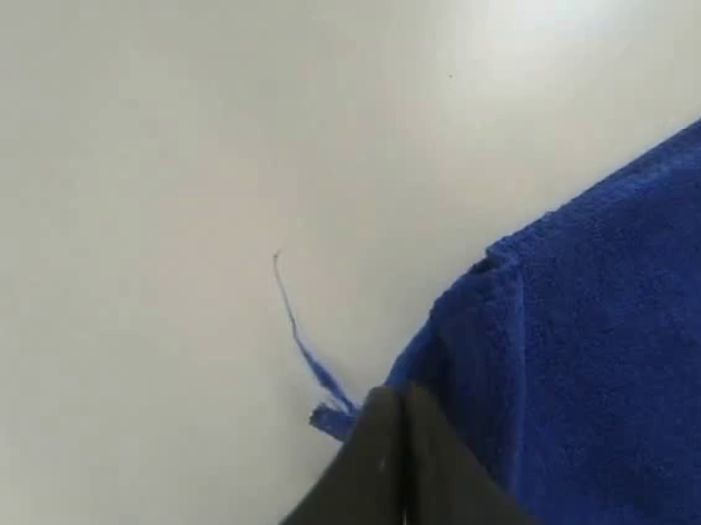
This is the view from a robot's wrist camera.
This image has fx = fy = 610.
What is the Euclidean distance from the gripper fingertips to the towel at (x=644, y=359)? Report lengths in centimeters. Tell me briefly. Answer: About 7.8cm from the towel at (x=644, y=359).
